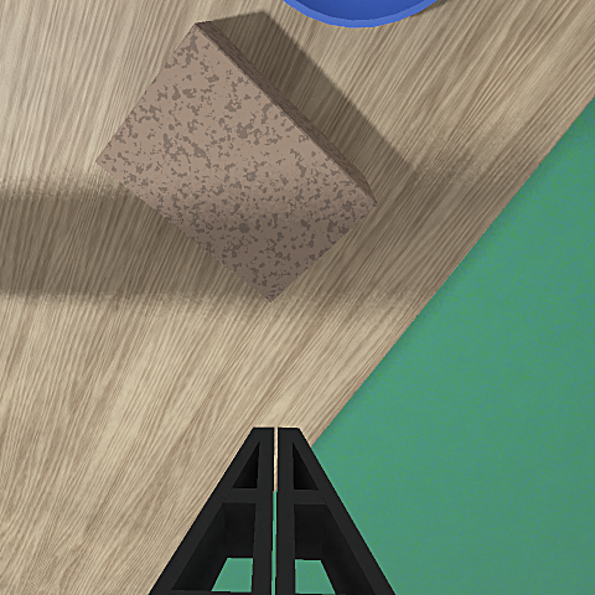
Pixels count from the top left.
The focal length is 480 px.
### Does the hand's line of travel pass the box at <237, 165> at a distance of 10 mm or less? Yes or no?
No

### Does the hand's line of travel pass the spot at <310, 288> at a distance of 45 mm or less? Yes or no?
No

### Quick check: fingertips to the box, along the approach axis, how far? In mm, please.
152 mm

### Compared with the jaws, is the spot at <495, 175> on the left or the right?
Right

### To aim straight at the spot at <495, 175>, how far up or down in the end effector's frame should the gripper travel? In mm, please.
Up 4 mm

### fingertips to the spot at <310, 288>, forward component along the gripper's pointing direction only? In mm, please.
199 mm

